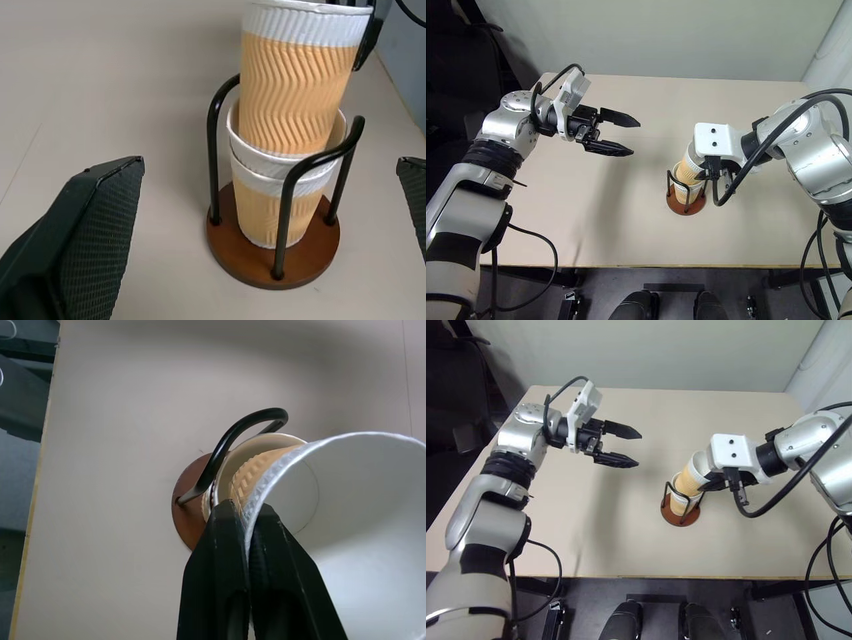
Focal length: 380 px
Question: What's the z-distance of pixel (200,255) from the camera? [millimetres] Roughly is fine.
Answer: 293

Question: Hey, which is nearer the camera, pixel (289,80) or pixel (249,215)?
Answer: pixel (289,80)

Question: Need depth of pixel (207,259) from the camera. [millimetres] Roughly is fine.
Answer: 290

